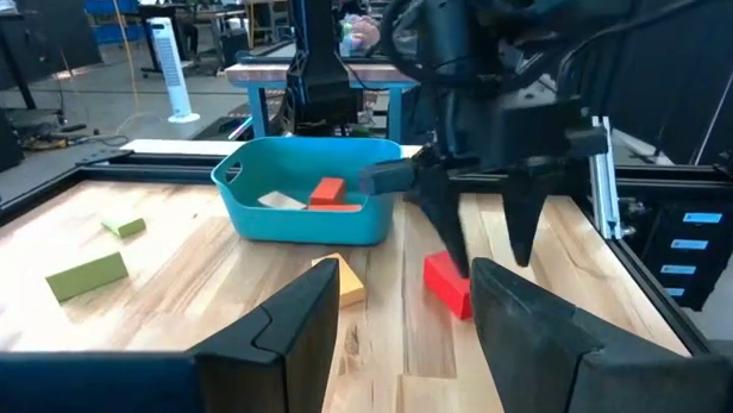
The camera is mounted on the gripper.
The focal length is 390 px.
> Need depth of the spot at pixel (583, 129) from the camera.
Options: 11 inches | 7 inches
11 inches
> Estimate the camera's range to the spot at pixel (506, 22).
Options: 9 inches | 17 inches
9 inches
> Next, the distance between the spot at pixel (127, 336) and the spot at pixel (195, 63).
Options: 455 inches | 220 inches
220 inches
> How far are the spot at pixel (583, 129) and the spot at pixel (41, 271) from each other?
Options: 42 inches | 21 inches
21 inches
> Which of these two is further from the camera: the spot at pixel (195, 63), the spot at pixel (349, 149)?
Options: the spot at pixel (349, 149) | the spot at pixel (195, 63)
the spot at pixel (195, 63)
